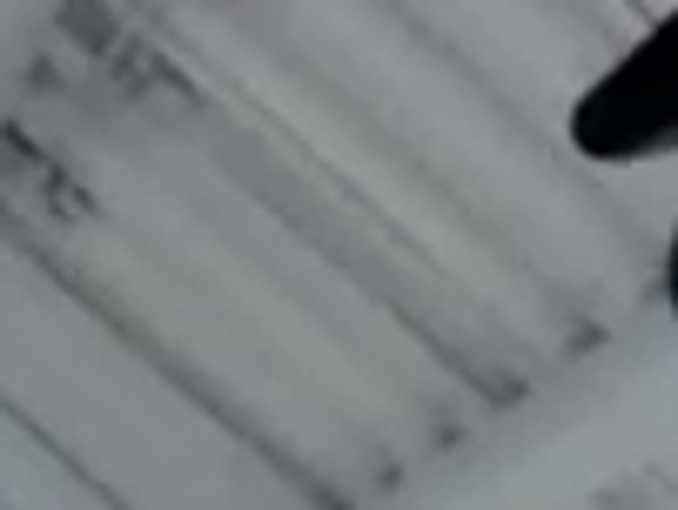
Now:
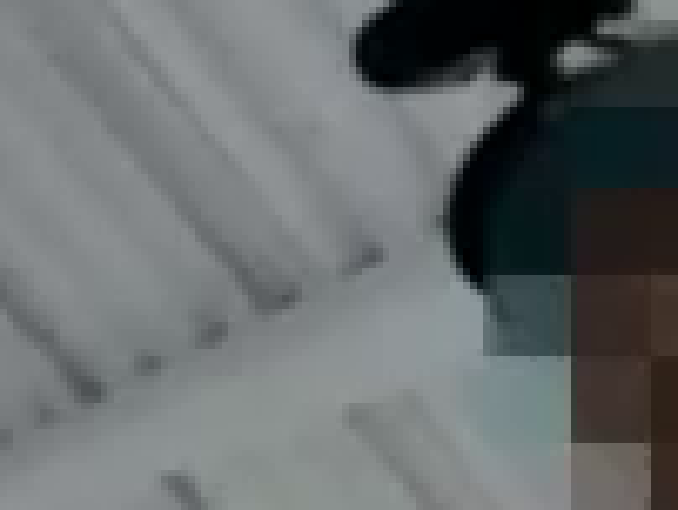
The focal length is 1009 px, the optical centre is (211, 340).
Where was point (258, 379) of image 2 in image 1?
[501, 475]
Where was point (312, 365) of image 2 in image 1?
[552, 455]
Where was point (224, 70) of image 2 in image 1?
[418, 178]
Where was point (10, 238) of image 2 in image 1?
[236, 369]
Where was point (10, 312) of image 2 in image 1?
[246, 440]
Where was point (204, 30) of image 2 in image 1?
[392, 141]
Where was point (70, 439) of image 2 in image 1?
out of view
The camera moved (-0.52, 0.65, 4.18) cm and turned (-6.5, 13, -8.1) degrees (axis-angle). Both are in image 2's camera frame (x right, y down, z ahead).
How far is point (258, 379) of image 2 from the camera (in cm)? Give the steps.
In image 1: (501, 475)
Lens distortion: small
Corrected for the turn = (501, 475) rotated by (6.5, -13, 8.1) degrees = (251, 379)
Parallax in x = 251 - 258 = -7 px, too small to triangulate
Estimated depth ≈ 209.6 cm
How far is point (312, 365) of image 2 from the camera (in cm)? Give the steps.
In image 1: (552, 455)
Lens distortion: too large to triangulate
Estimated depth ≈ 201.5 cm
